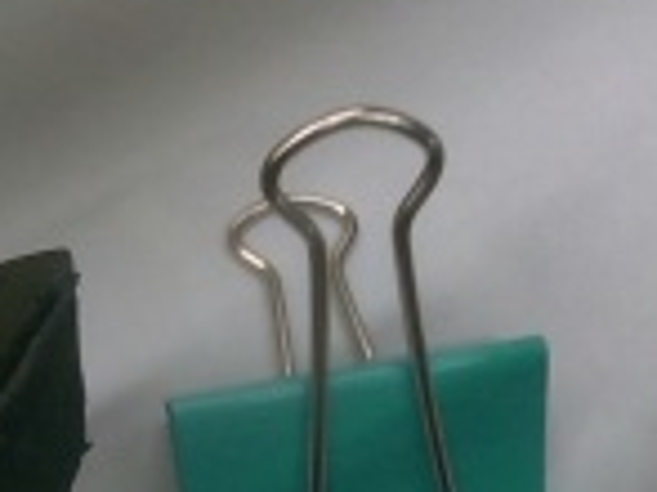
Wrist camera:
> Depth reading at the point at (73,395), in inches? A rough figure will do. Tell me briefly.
Roughly 4 in from the viewpoint.
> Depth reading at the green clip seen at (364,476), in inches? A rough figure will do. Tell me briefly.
Roughly 4 in from the viewpoint.
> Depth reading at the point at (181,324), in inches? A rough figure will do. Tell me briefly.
Roughly 5 in from the viewpoint.
